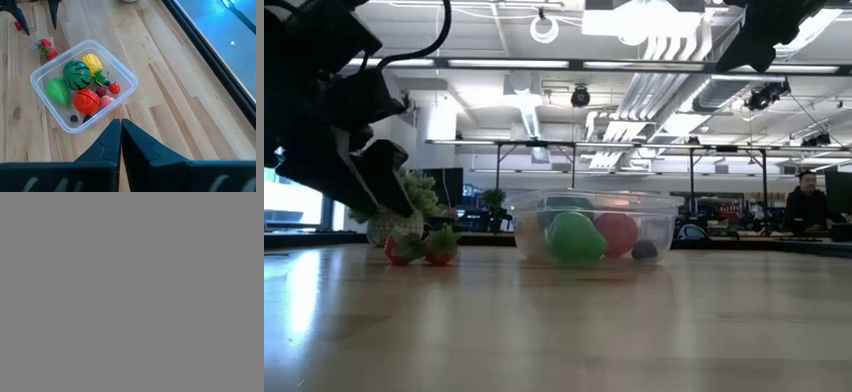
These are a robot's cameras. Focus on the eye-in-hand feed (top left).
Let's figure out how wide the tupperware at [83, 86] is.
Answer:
20.0 centimetres.
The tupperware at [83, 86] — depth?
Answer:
36.9 centimetres.
